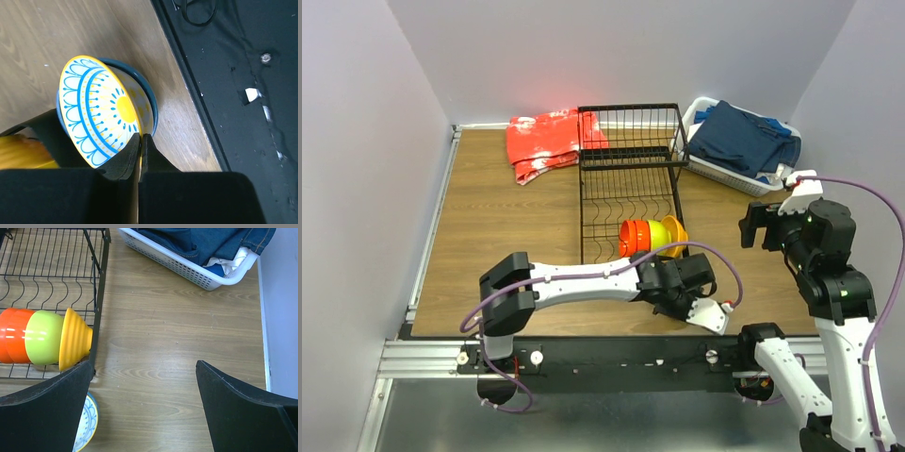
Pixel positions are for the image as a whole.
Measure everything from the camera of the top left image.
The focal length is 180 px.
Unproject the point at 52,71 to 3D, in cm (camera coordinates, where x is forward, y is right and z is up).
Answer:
(24.0, -13.1, 5.7)

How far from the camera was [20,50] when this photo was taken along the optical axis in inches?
9.33

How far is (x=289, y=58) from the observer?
0.616 ft

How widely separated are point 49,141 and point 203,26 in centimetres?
20.9

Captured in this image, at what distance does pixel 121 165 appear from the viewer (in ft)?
0.271

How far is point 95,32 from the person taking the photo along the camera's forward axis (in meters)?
0.213

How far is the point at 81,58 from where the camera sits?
0.154m

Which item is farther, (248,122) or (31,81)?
(31,81)

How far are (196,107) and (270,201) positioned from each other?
178mm

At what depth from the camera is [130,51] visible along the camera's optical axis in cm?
21.4

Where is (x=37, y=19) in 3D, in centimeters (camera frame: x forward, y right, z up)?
(21.9, -13.7, 11.4)

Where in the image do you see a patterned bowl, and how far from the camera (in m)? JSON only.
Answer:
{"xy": [104, 110], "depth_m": 0.209}

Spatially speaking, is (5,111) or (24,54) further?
(5,111)

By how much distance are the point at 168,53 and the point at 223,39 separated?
60mm

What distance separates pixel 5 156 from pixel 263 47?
0.970 feet

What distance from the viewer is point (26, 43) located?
0.760 feet

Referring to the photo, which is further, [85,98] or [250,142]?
[250,142]

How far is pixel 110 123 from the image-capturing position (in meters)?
0.210
